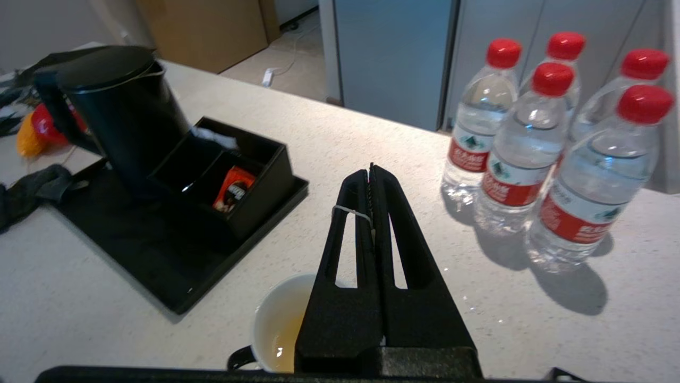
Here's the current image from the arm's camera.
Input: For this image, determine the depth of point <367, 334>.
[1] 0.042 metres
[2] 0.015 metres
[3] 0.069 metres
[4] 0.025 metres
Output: [3] 0.069 metres
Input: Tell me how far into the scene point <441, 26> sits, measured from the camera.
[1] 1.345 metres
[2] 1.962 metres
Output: [1] 1.345 metres
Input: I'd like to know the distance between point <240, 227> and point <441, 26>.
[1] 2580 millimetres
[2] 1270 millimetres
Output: [2] 1270 millimetres
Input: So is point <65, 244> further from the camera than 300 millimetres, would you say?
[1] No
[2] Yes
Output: [2] Yes
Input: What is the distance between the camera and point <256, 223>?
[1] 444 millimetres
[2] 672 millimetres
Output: [1] 444 millimetres
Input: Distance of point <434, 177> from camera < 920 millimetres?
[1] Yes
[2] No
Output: [1] Yes
